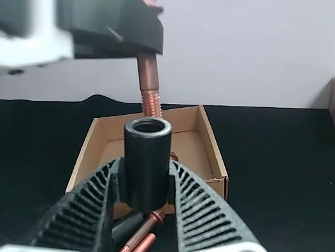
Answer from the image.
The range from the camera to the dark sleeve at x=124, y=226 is 260 millimetres.
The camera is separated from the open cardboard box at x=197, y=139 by 393 millimetres.
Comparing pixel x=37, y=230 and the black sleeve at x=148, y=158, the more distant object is the black sleeve at x=148, y=158.
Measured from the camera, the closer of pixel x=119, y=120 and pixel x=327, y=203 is pixel x=327, y=203.
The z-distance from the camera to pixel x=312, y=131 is 389 millimetres.
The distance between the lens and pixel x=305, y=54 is 406 millimetres.
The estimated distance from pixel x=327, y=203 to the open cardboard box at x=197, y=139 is 165 millimetres.
